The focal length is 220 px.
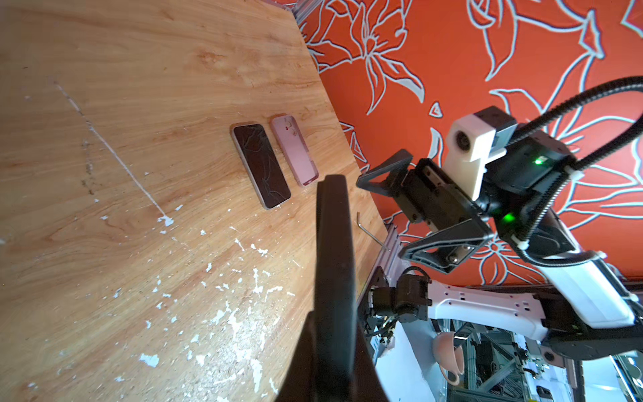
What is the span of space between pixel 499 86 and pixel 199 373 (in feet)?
2.59

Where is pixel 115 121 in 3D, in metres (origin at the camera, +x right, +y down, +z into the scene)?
(-0.252, -0.080, 0.268)

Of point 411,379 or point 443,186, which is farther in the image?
point 411,379

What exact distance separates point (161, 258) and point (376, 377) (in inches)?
11.68

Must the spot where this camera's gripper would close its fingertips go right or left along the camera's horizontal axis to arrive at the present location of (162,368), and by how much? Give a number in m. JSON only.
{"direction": "left", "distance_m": 0.177}

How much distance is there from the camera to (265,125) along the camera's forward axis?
46.0 centimetres

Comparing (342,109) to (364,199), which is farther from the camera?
(342,109)

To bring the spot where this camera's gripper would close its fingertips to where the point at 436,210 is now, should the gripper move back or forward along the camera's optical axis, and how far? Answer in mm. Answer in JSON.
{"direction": "forward", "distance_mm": 180}

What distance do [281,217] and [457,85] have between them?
1.834 feet

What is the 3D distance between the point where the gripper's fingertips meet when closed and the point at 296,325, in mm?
343

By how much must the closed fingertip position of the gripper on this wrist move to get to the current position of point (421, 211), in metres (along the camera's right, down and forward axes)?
(0.122, -0.030, 0.196)

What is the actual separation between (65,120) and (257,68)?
33.0cm

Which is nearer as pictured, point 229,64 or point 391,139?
point 229,64

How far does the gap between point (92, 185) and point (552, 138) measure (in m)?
0.51

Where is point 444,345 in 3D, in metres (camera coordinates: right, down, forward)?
(0.414, 0.500, 0.791)

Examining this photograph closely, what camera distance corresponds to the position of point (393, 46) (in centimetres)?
63.7

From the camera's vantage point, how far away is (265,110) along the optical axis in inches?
18.56

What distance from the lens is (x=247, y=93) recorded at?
0.44 m

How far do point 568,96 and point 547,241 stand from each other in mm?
437

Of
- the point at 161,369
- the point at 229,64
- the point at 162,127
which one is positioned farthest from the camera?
the point at 229,64

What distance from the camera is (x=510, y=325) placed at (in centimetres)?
41.8

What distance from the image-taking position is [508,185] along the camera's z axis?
27.3 centimetres

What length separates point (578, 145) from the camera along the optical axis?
529mm

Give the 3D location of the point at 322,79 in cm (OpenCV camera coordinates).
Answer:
(-1.4, -36.2, 76.8)

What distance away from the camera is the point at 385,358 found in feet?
1.88

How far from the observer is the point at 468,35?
21.77 inches

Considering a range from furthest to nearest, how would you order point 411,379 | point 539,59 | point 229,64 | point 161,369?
point 411,379, point 539,59, point 229,64, point 161,369
